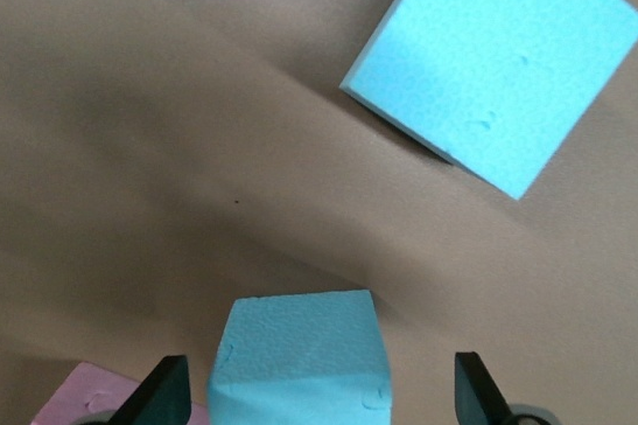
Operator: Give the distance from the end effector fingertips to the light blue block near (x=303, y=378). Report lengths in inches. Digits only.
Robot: 1.0
